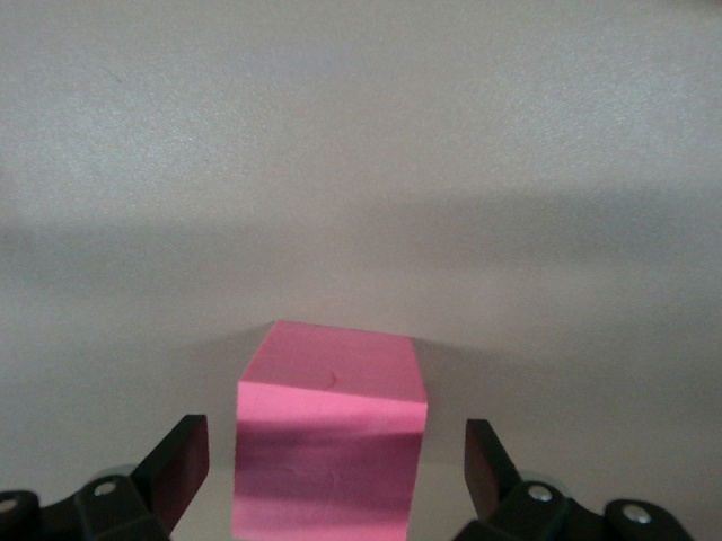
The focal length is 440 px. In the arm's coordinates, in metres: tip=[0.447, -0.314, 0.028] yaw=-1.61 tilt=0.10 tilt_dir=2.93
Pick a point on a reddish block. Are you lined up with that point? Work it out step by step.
Reddish block: at (332, 411)
Where the gripper would land: (337, 440)
Error right in the picture ≈ 0.001 m
Error up in the picture ≈ 0.026 m
Picture right, in the arm's axes = (cos(yaw), sin(yaw)) = (cos(-1.61), sin(-1.61)) = (-0.039, -0.999)
Picture up, in the arm's axes = (-sin(yaw), cos(yaw)) = (0.999, -0.039)
Move = error right · picture right + error up · picture up = 0.001 · (-0.039, -0.999) + 0.026 · (0.999, -0.039) = (0.026, -0.002) m
Goal = tip + move = (0.447, -0.314) + (0.026, -0.002) = (0.473, -0.316) m
Distance to move = √(0.026² + (-0.002)²) = 0.026 m
Lined up (within 0.02 m)? 0.026 ≥ 0.02, so no
